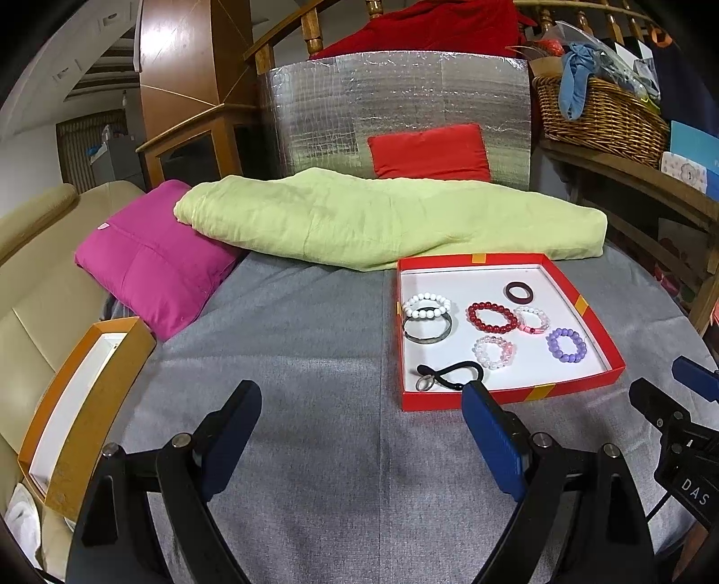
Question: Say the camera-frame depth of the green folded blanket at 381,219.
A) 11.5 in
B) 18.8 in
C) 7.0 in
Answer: B)

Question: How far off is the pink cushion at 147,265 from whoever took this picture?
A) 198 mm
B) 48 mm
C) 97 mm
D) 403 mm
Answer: D)

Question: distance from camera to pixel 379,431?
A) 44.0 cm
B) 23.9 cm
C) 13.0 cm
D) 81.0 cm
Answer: B)

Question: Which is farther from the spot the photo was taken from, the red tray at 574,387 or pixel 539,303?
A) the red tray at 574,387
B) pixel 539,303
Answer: B)

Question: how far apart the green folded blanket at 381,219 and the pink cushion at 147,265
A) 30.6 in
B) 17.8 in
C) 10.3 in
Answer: B)

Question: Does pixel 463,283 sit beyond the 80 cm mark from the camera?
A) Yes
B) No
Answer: B)

